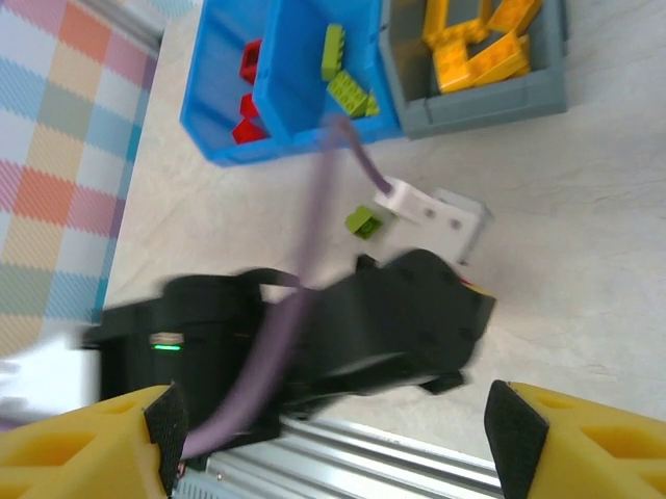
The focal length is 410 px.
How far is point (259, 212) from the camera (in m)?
0.60
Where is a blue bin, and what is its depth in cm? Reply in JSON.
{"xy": [292, 99], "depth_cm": 51.1}
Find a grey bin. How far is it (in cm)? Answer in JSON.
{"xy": [429, 113], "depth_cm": 41.4}
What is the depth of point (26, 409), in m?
0.18
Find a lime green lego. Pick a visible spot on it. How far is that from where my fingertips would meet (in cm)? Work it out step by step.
Where the fingertips would meet: at (334, 404), depth ≈ 9.3 cm
Lime green lego: at (334, 46), depth ≈ 53.8 cm
Ahead = object depth - fingertip depth = 53.8 - 9.3 = 44.5 cm
Right of the fingertips ≈ 0.7 cm
Down from the fingertips ≈ -30.6 cm
Straight-line distance = sqrt(ahead^2 + right^2 + down^2) = sqrt(44.5^2 + 0.7^2 + (-30.6)^2) = 54.0 cm
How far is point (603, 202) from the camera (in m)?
0.36
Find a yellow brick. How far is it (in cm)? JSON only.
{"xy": [491, 67], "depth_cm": 39.8}
